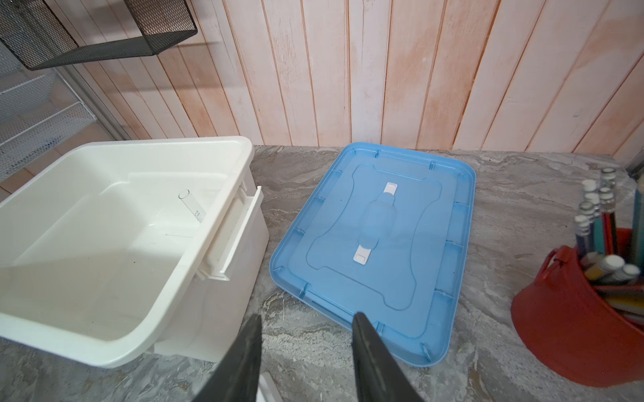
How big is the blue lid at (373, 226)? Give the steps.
Actual span ≈ 25.5 cm
Edges: (313, 192), (461, 277)
Span in the image = √((461 − 313)² + (277 − 192)²) = 171 px
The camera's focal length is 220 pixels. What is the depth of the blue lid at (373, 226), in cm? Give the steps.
Depth = focal length × actual span ÷ span in the image = 220 × 25.5 ÷ 171 = 32.8 cm
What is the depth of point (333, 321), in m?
0.291
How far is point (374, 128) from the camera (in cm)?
47.4
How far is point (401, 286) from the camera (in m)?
0.299
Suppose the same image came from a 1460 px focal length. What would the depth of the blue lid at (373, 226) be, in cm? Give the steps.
Depth = focal length × actual span ÷ span in the image = 1460 × 25.5 ÷ 171 = 217.7 cm
